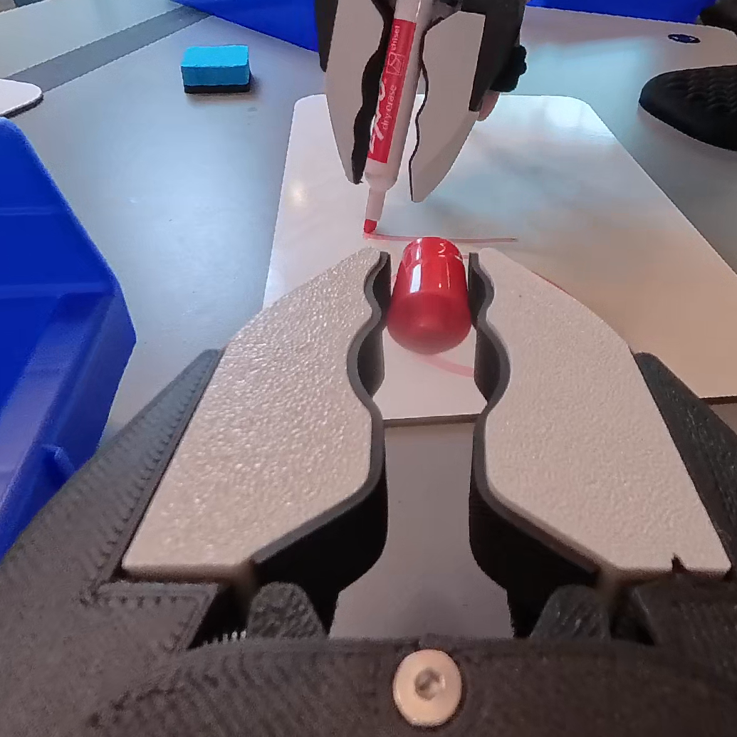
- range delta the point at (659, 1) minus the whiteboard @ (599, 204) (mm): 286
- depth reading for the grey table @ (162, 159) (mm): 358
- the red marker cap @ (427, 307) distance from viewpoint (mm): 118
- the point at (573, 344) distance to camera (mm): 94
- estimated depth of the point at (295, 340) (mm): 99
- Euclidean distance the red marker cap @ (427, 307) to the point at (256, 421) (mm): 48
- more distant: the point at (256, 421) or the point at (371, 144): point at (371, 144)
